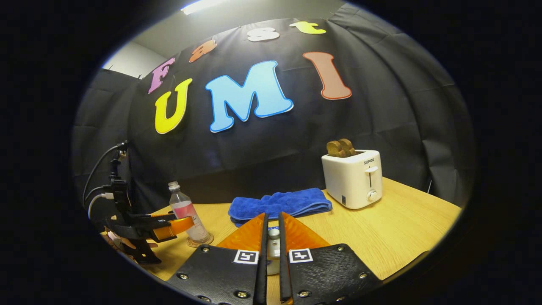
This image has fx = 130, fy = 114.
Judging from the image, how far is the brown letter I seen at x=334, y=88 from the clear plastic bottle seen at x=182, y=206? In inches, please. Approximately 27.3 inches
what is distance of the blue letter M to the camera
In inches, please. Approximately 19.2 inches
